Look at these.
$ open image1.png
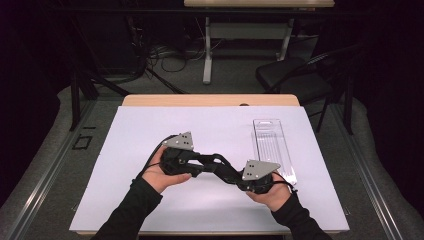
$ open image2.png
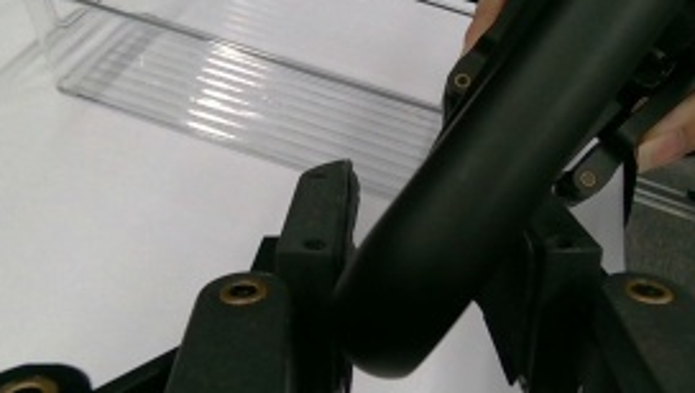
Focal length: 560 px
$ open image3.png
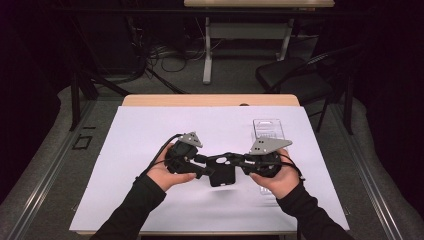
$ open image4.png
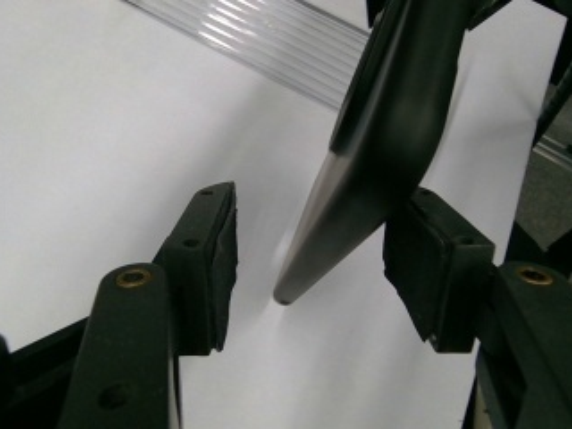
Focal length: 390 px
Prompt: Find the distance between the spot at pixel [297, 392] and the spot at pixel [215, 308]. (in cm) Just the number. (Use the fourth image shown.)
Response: 15.4

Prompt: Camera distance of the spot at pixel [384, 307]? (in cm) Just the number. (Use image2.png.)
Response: 7.3

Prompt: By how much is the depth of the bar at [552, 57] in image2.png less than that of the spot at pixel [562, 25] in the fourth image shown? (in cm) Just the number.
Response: 31.5

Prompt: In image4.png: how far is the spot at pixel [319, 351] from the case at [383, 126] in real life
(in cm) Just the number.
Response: 18.5

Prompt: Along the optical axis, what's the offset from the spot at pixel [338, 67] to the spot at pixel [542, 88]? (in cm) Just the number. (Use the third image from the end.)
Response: -32.8

